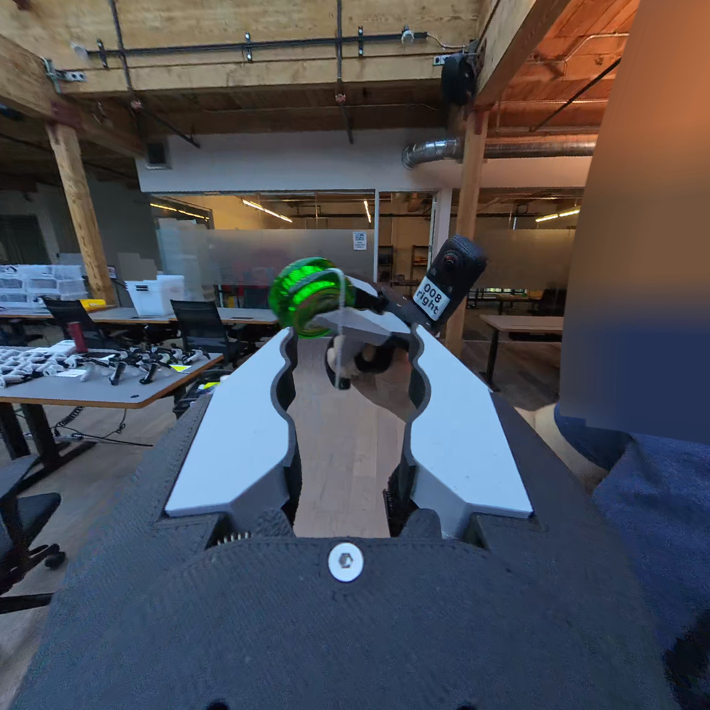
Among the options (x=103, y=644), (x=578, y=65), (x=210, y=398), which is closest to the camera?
(x=103, y=644)

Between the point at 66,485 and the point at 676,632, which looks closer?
the point at 676,632

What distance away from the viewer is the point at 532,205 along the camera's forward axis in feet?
16.149

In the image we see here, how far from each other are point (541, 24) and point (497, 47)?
513mm

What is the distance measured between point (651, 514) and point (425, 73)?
4184 millimetres

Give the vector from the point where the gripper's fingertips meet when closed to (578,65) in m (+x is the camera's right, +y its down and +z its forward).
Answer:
(2.233, -2.871, 2.817)

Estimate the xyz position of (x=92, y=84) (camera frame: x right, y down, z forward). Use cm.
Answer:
(-294.9, -304.5, 334.8)

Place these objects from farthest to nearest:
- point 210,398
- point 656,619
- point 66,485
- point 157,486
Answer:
point 66,485 > point 656,619 > point 210,398 > point 157,486

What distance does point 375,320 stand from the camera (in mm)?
228

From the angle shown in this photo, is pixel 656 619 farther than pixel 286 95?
No

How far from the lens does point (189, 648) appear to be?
4.1 centimetres

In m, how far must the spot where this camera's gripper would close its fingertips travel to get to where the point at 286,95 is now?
5.262

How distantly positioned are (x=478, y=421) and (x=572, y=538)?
3.1 centimetres

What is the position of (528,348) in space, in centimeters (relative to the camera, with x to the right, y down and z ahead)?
(283.4, -9.9, 485.3)

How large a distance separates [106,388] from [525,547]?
1954mm

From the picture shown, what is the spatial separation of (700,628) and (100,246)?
18.101 feet

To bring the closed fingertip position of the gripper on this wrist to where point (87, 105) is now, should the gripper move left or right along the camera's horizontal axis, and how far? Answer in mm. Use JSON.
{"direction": "left", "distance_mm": 3372}

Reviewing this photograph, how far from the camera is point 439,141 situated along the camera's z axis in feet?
11.791

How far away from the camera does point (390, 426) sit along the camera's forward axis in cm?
258.1

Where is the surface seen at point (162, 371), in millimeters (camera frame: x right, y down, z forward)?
(-1118, 98, 1727)

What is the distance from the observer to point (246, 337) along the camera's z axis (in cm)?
336.6

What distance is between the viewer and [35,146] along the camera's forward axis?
4.615m

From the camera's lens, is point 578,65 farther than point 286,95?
No

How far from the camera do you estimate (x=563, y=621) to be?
44 mm

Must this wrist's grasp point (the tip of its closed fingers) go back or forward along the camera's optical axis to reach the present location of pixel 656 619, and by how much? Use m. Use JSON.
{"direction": "forward", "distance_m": 0.036}

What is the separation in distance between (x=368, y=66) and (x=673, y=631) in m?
4.295

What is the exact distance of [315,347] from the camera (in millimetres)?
4896
